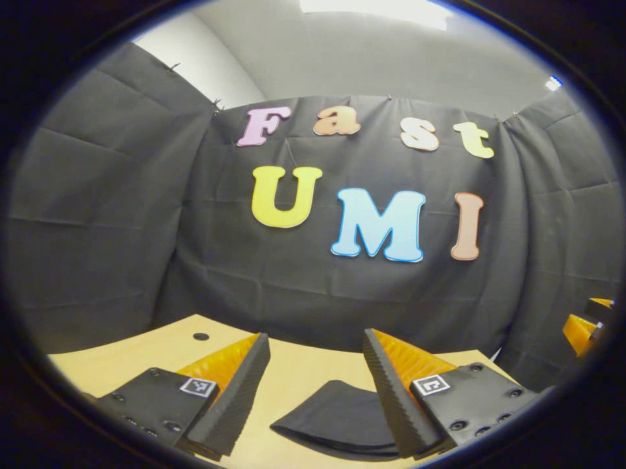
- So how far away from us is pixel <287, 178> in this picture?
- ~0.959 m
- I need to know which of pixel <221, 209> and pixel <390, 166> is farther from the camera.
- Pixel <221, 209>
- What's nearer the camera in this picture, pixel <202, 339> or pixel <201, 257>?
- Pixel <202, 339>
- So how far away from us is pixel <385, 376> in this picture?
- ~0.078 m
